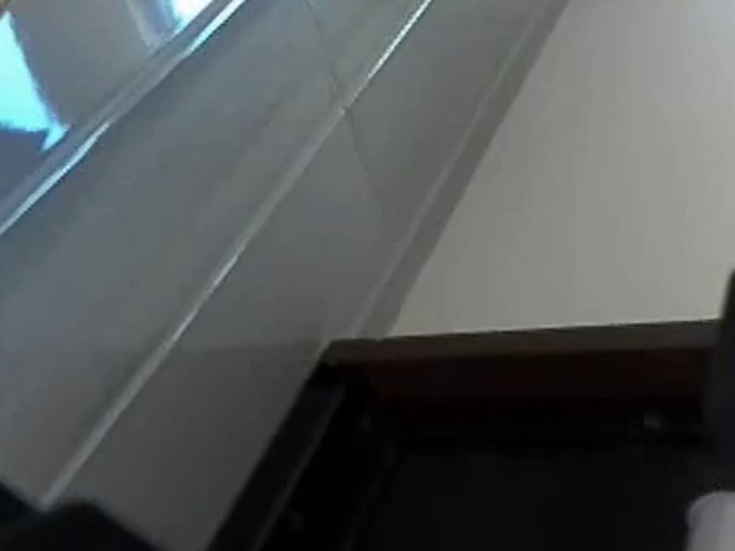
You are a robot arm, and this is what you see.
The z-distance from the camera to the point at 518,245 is 0.878 m.
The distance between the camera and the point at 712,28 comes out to 1.095 m.
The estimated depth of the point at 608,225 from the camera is 0.857 m.
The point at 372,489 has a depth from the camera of 0.678 m.
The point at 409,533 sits 0.645 m from the camera.
